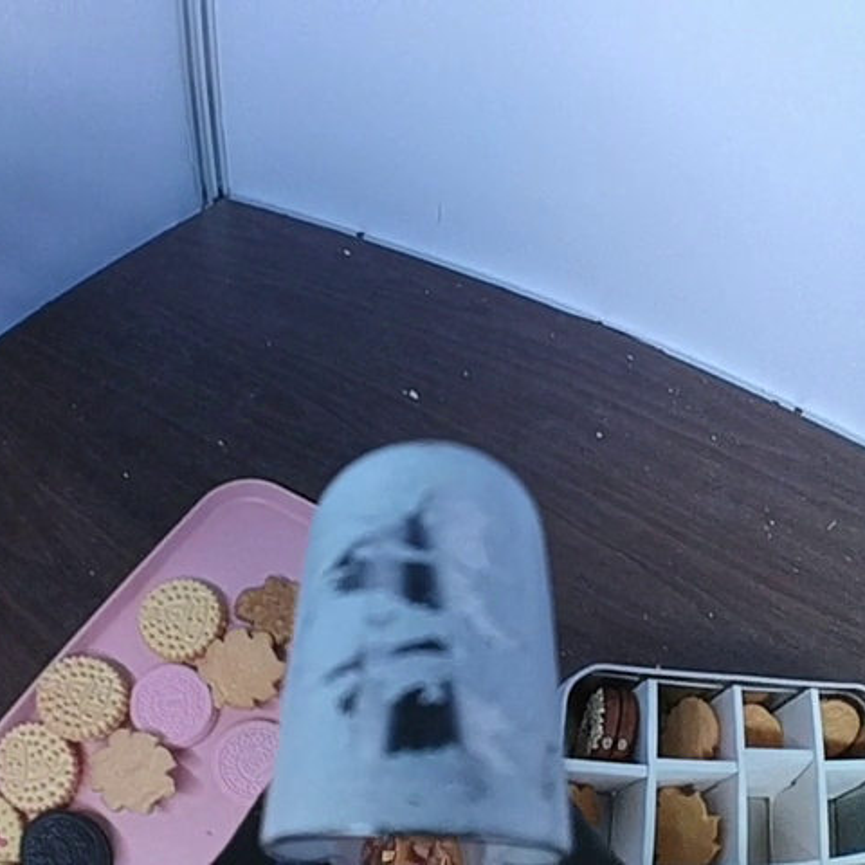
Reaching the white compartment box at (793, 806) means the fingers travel 19cm to the right, 16cm down and 6cm forward.
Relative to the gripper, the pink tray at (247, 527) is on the left.
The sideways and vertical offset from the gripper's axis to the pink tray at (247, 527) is 9cm to the left and 11cm down.
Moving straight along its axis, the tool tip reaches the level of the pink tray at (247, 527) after 24cm.
